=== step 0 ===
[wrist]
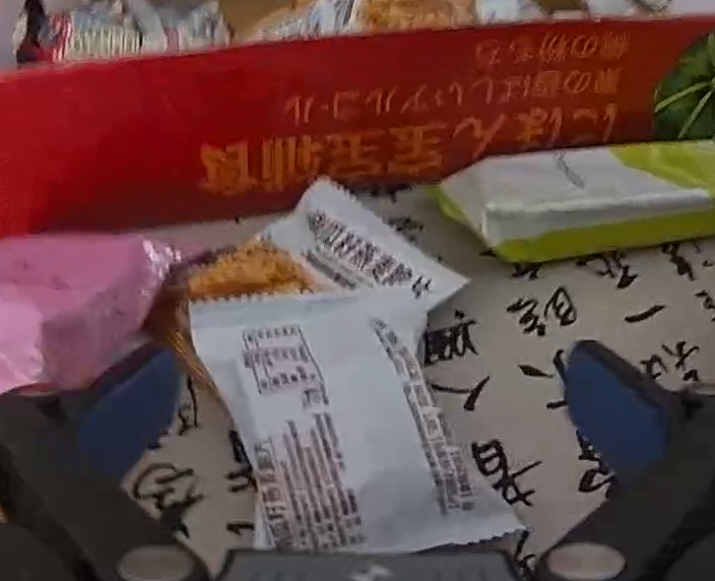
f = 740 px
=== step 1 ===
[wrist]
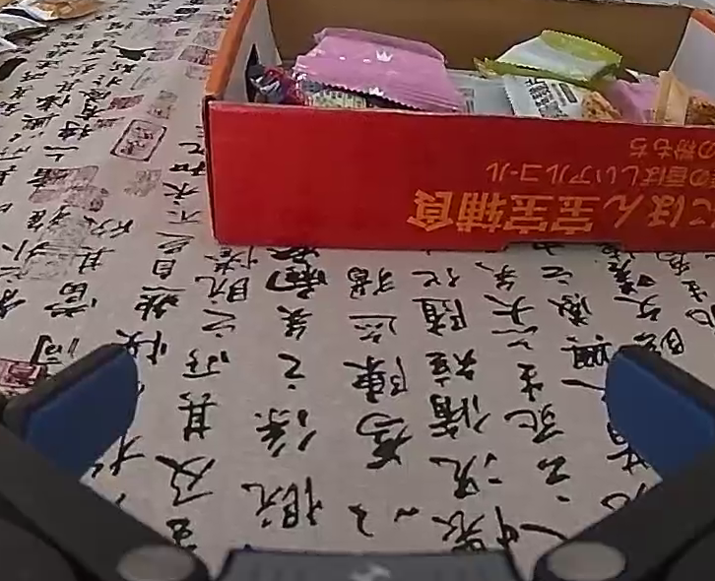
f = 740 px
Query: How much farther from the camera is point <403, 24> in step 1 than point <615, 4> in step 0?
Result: 0.156 meters
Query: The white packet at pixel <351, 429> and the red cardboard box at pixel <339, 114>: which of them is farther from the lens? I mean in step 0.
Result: The red cardboard box
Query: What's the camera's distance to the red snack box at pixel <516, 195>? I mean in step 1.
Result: 0.307 meters
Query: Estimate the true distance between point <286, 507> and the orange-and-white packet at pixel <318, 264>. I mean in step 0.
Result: 0.085 meters
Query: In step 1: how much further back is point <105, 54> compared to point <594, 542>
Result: 0.445 meters
